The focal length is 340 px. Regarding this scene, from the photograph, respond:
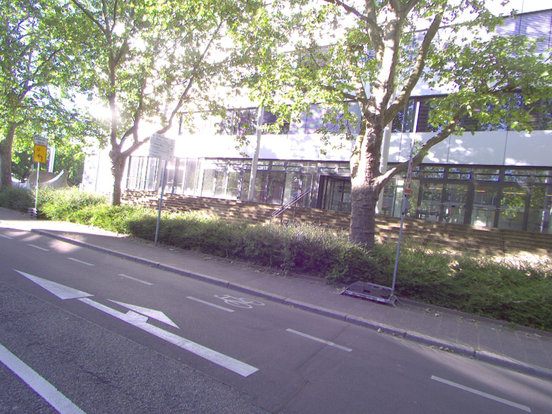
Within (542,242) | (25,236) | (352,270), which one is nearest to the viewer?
(352,270)

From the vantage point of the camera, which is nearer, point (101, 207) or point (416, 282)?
point (416, 282)

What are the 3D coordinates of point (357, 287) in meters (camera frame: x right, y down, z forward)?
(1.75, 1.67, 7.39)

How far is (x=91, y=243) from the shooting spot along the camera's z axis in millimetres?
10352

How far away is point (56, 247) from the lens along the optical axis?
912cm

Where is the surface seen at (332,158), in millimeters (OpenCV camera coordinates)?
(3637, -2982, 22231)

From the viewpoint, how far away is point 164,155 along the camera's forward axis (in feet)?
36.2

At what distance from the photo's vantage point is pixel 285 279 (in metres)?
8.47

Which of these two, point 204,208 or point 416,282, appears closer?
point 416,282

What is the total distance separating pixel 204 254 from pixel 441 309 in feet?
21.1

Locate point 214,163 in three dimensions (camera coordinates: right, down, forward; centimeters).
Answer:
(-517, -352, 2832)

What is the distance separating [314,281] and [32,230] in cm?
1007

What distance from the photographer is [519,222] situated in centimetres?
2063

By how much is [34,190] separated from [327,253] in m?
14.9

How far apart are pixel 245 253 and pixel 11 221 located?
10.4m

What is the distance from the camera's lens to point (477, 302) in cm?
701

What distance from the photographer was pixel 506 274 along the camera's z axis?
25.6 feet

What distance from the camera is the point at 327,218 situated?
16847 millimetres

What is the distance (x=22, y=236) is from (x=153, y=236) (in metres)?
3.88

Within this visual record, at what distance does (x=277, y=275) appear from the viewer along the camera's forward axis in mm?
8909

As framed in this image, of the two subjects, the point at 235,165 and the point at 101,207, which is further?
the point at 235,165

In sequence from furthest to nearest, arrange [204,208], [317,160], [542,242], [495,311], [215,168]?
[215,168]
[317,160]
[204,208]
[542,242]
[495,311]

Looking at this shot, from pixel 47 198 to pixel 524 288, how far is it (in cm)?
1775
